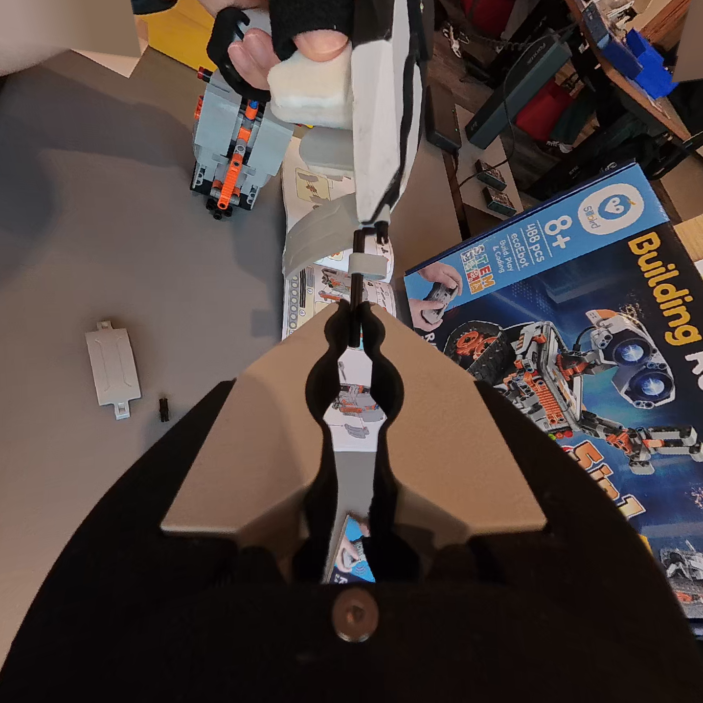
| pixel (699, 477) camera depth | 24.2cm. |
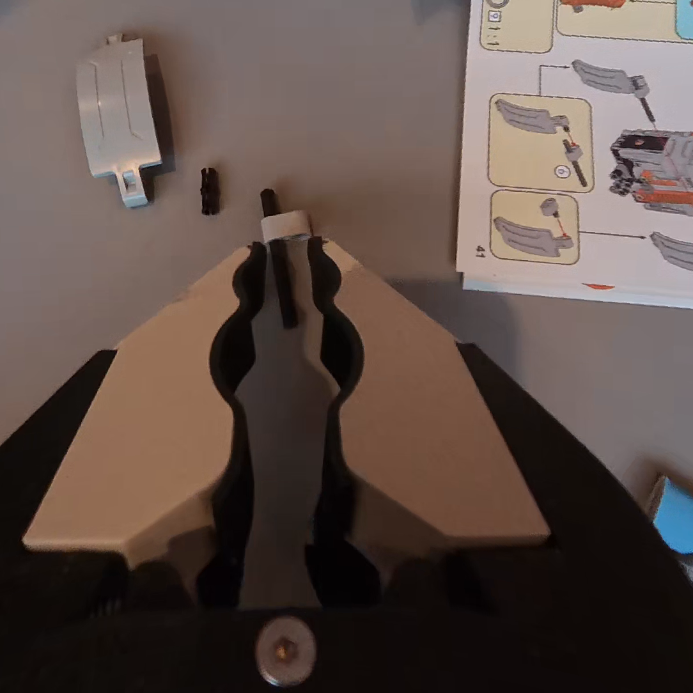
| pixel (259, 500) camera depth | 15.2cm. |
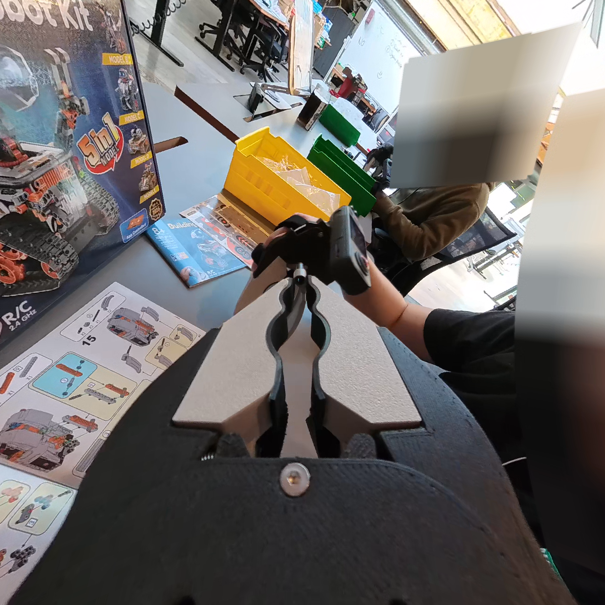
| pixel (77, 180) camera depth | 23.6cm. |
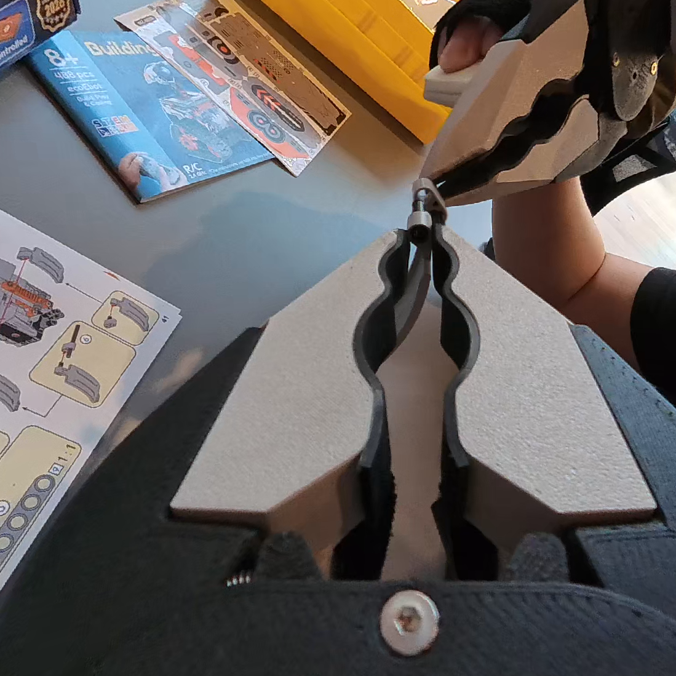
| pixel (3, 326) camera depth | 26.5cm. |
